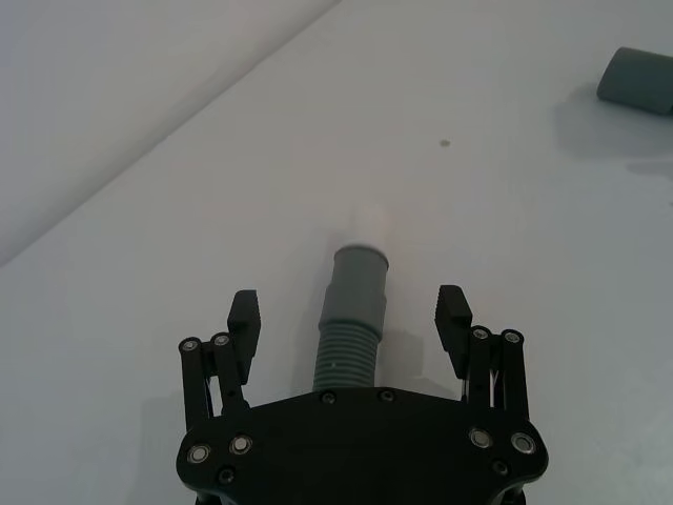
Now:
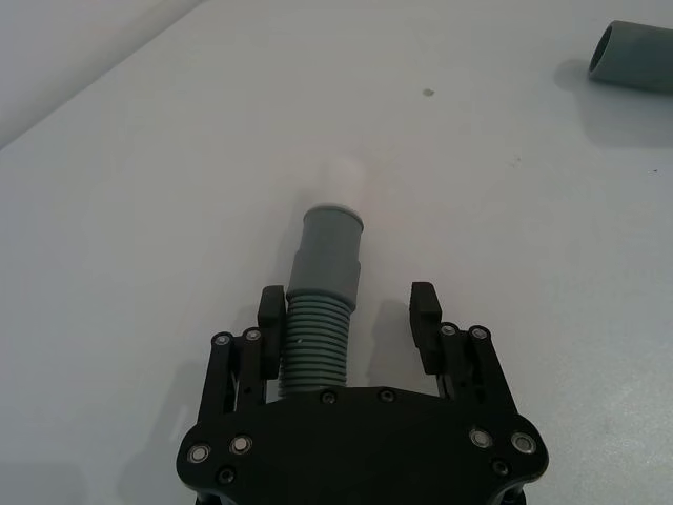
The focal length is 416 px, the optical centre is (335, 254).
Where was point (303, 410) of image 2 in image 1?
on the gripper
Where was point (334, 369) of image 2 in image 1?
hidden
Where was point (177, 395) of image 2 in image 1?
hidden
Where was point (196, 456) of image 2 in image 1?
on the gripper
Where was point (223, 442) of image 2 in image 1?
on the gripper
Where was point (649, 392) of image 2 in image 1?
out of view
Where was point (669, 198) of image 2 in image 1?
out of view
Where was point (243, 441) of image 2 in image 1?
on the gripper
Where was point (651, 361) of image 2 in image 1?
out of view
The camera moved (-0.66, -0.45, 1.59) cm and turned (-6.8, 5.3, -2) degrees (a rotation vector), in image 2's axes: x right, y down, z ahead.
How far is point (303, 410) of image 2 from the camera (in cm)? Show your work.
In image 1: it moves with the camera, so can't triangulate
Depth by eye ≈ 10.5 cm
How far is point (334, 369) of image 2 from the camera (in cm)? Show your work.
In image 1: hidden, so can't triangulate
Depth by eye ≈ 14.8 cm
